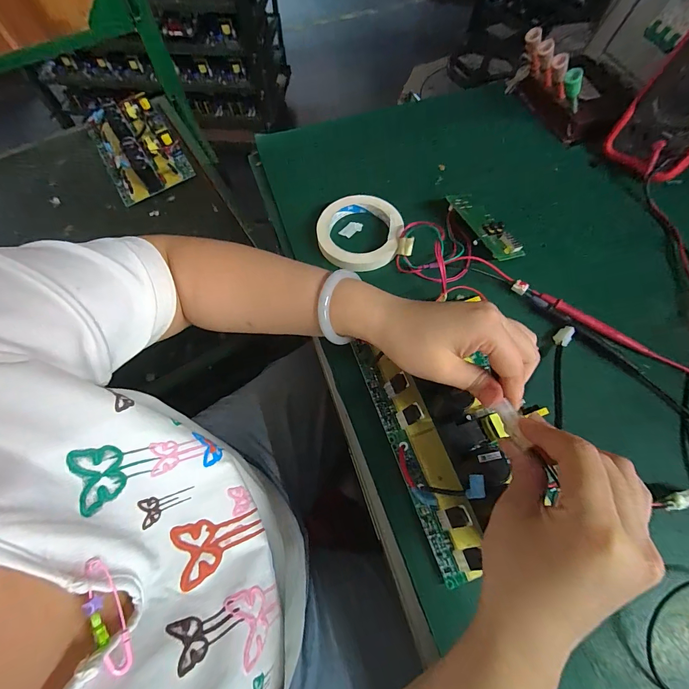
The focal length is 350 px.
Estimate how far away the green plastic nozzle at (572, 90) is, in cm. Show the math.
Endpoints: (579, 67), (573, 112)
Real size ≈ 5.9 cm
Size in the image = √((579 − 573)² + (112 − 67)²) = 45 px
Depth = focal length × real size / size in the image = 350 × 5.9 / 45 = 45.9 cm
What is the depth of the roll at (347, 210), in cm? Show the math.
Endpoints: (316, 231), (403, 231)
Real size ≈ 10.5 cm
Size in the image = 403 − 316 = 87 px
Depth = focal length × real size / size in the image = 350 × 10.5 / 87 = 42.2 cm
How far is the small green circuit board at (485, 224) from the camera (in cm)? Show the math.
Endpoints: (455, 195), (512, 259)
Real size ≈ 10.1 cm
Size in the image = √((512 − 455)² + (259 − 195)²) = 86 px
Depth = focal length × real size / size in the image = 350 × 10.1 / 86 = 41.1 cm
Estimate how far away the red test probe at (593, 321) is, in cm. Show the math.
Endpoints: (530, 290), (658, 358)
Real size ≈ 15.4 cm
Size in the image = √((658 − 530)² + (358 − 290)²) = 145 px
Depth = focal length × real size / size in the image = 350 × 15.4 / 145 = 37.2 cm
